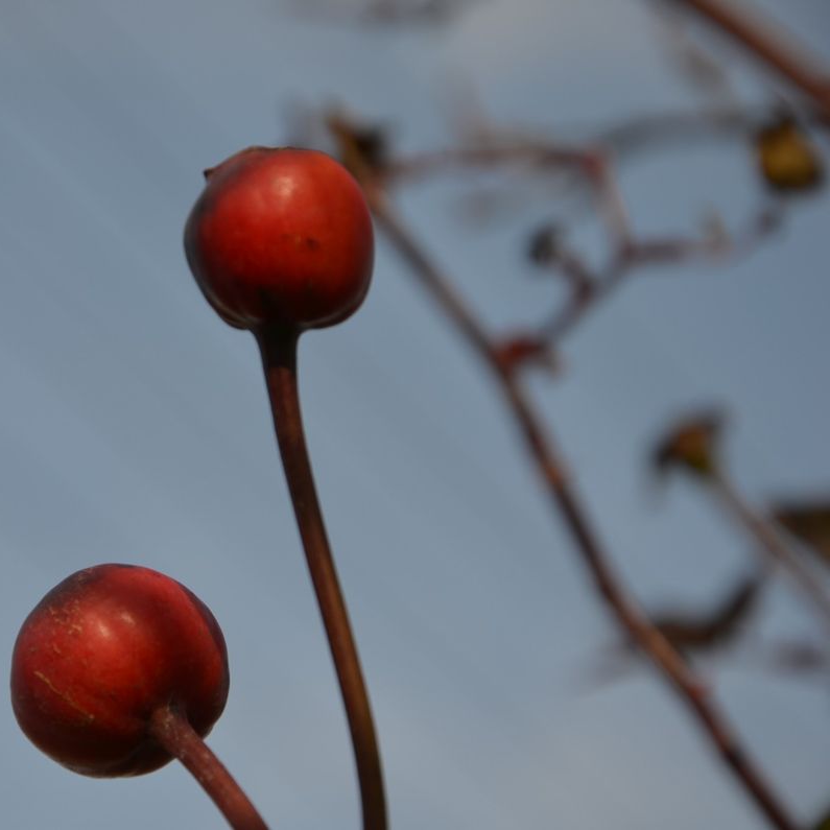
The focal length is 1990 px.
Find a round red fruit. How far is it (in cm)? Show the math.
Pixel: (115, 667)
Edges: (22, 730), (208, 610)
Apparent size = √((208 − 22)² + (730 − 610)²) = 221 px
True size ≈ 1.4 cm
Depth = focal length × true size / apparent size = 1990 × 1.4 / 221 = 12.6 cm
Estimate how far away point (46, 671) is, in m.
0.126
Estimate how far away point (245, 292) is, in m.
0.119
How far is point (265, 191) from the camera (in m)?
0.118
